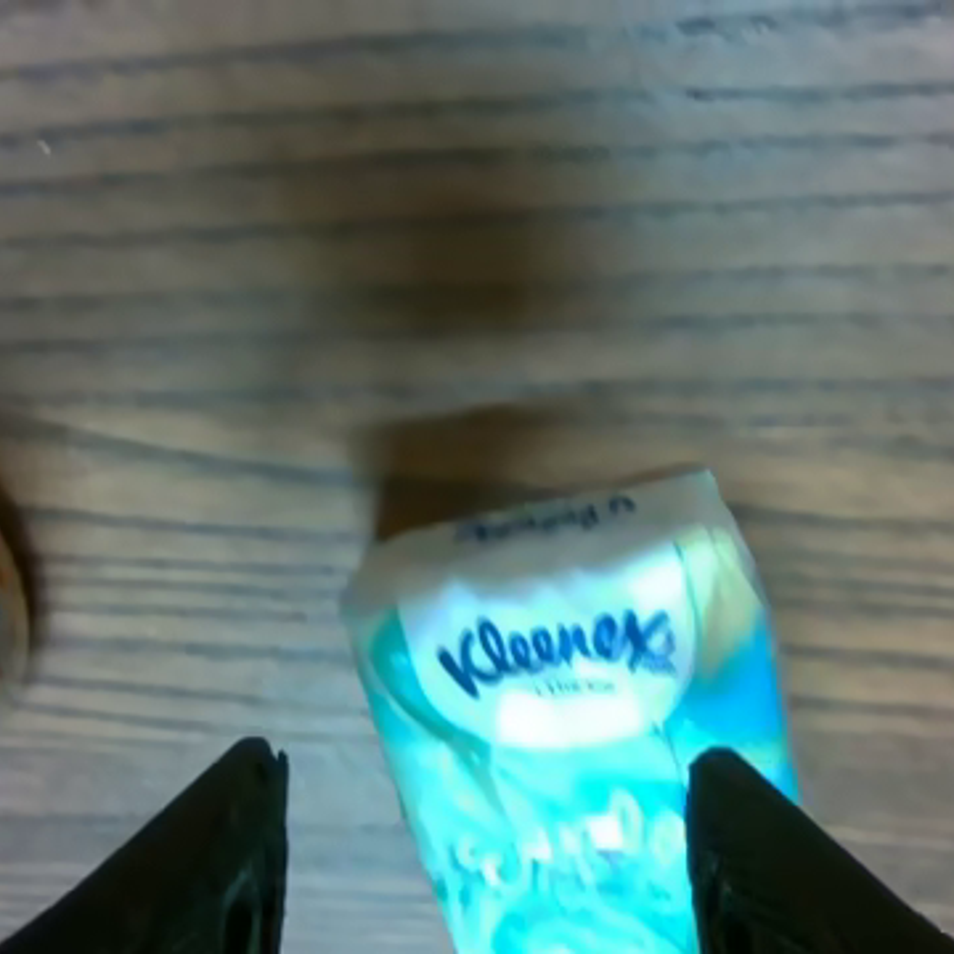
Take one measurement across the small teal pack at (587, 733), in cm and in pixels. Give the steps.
Actual size ≈ 5.2 cm
Edge pixels: (396, 776), (777, 691)
Apparent size = √((777 - 396)² + (776 - 691)²) = 390 px
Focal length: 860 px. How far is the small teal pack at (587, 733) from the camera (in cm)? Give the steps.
Distance from the camera = focal length × actual size / apparent size = 860 × 5.2 / 390 = 11.5 cm
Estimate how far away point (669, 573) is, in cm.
10.6
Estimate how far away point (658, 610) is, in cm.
10.7
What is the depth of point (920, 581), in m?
0.134
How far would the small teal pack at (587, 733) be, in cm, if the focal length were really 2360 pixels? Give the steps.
Distance from the camera = focal length × actual size / apparent size = 2360 × 5.2 / 390 = 31.5 cm
